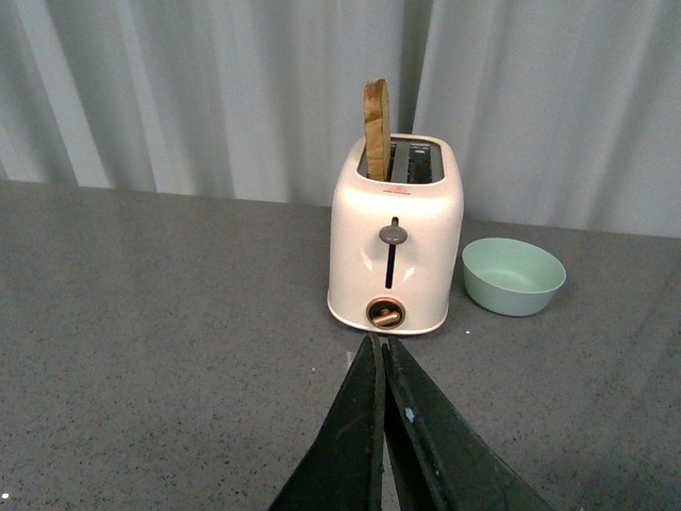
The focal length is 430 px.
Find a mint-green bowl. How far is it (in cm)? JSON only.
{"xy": [513, 275], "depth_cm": 55.8}
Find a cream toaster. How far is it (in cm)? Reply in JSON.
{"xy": [394, 250], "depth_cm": 37.4}
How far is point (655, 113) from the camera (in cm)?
58.6
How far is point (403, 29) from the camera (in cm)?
57.8
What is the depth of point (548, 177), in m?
0.659
